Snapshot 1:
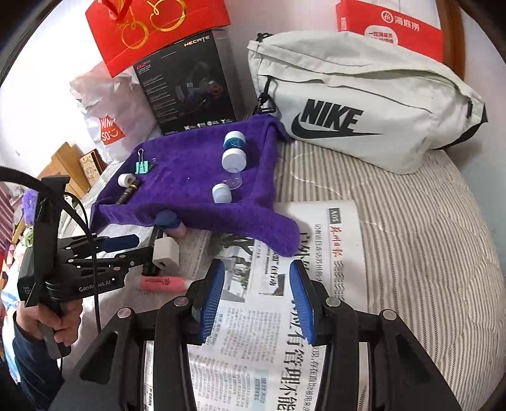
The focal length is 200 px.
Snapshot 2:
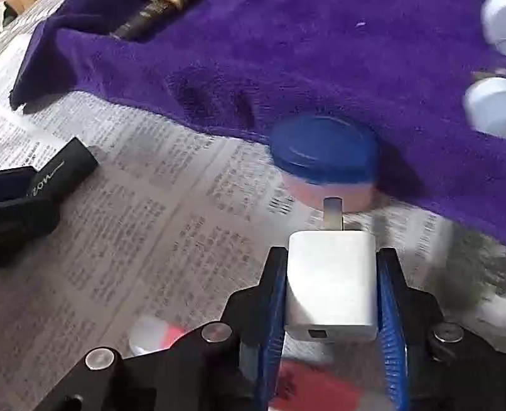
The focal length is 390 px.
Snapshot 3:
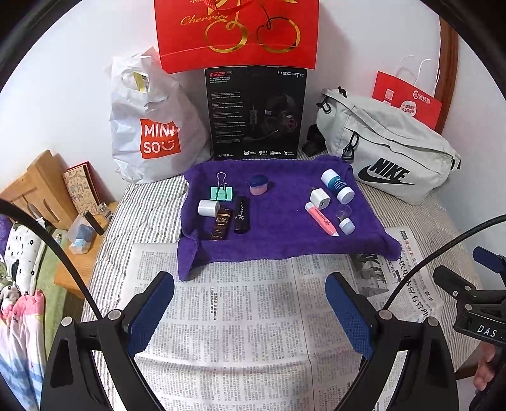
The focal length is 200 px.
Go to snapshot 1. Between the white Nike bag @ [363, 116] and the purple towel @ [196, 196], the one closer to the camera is the white Nike bag.
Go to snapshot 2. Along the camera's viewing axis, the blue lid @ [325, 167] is 12 cm out.
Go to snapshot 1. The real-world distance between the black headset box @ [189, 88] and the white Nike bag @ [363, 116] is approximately 35 cm.
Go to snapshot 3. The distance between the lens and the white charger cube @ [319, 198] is 33 cm.
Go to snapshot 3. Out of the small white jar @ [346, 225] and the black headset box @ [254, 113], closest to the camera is the small white jar.
